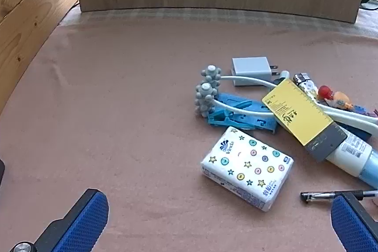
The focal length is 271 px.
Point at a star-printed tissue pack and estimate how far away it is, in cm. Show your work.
Pixel: (246, 168)
Edge pixels: (212, 148), (281, 186)
Span in pixels = sqrt((281 - 212)**2 + (186 - 148)**2) = 79 px
Actual span ~ 7.4 cm
Depth = focal length * actual span / span in pixels = 271 * 7.4 / 79 = 25.4 cm
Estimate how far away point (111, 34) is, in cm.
40.8
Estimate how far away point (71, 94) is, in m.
0.321
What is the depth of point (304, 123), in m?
0.275
